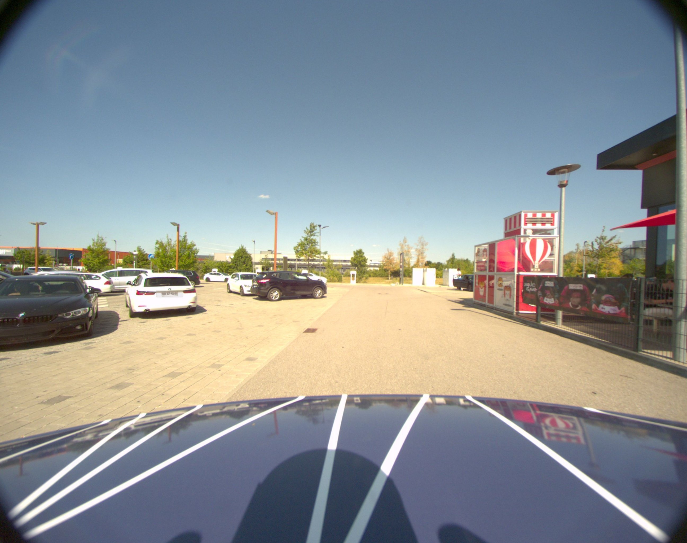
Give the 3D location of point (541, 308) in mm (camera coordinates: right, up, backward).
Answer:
(5120, -882, -6287)

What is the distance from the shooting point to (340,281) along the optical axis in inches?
1471

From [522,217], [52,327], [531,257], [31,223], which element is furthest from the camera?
[31,223]

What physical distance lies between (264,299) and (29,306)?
8.84 metres

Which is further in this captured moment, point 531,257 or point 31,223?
point 31,223

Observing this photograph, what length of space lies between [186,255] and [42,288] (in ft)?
65.3

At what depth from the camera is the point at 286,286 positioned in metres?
12.7

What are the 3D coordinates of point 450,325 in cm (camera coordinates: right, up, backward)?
(325, -156, -742)

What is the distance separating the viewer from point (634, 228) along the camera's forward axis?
528 centimetres

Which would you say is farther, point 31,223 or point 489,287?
point 31,223

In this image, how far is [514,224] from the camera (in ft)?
31.8

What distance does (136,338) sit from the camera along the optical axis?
603cm

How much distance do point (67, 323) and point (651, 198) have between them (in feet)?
62.0

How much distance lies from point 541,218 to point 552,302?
189 inches

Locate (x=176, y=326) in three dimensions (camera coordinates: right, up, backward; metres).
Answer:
(-5.04, -1.58, -7.24)

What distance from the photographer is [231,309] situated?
1045 cm

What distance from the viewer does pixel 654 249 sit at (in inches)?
378

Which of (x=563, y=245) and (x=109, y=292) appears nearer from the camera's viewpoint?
(x=563, y=245)

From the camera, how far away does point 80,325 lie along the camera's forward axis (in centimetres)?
512

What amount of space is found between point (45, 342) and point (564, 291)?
11053 millimetres

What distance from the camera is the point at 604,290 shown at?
4.67m

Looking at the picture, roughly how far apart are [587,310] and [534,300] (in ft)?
5.52

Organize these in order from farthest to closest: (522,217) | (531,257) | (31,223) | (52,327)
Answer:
(31,223) → (522,217) → (531,257) → (52,327)
